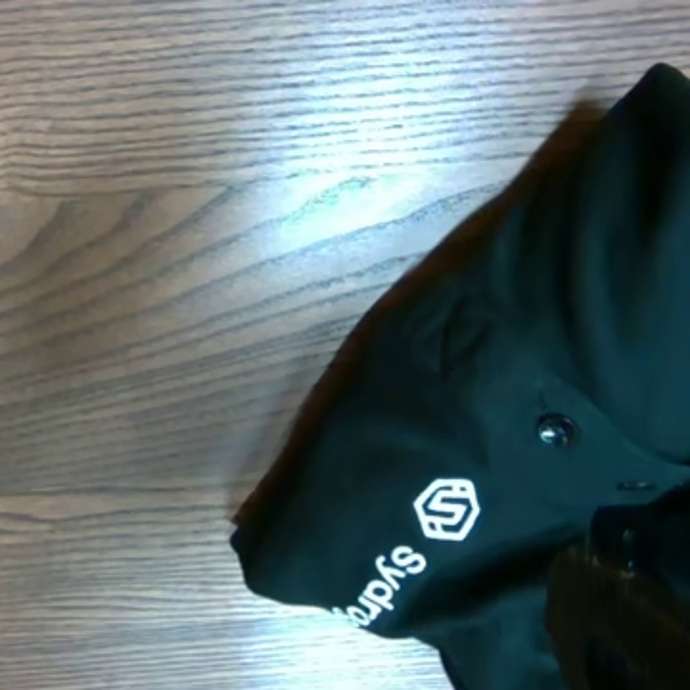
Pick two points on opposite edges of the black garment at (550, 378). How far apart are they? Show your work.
True size: about 12.5 cm
Opposite edges: (444, 278), (669, 489)
Size in the image = sqrt((669 - 444)^2 + (489 - 278)^2) = 308 px
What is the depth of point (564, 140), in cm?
24.3
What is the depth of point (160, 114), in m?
0.237
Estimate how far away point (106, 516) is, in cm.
27.2
